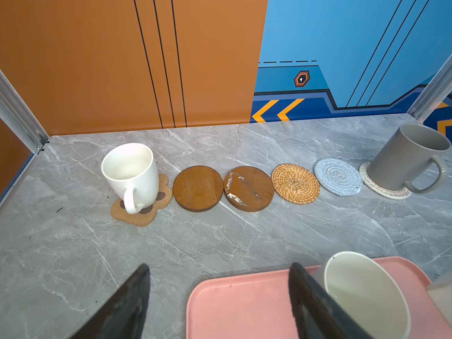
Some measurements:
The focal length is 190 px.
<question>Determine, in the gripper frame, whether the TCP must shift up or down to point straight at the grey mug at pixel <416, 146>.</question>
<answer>It's down.</answer>
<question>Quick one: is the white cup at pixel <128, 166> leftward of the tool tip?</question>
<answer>Yes</answer>
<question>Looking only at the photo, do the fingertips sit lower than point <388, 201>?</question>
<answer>Yes.</answer>
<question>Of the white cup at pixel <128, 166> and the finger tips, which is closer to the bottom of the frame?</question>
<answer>The finger tips are closer to the bottom edge than the white cup at pixel <128, 166>.</answer>
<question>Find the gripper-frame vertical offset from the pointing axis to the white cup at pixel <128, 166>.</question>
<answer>Shift 0.073 metres down.</answer>
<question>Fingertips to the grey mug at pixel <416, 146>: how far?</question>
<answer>The gap is 0.449 metres.</answer>
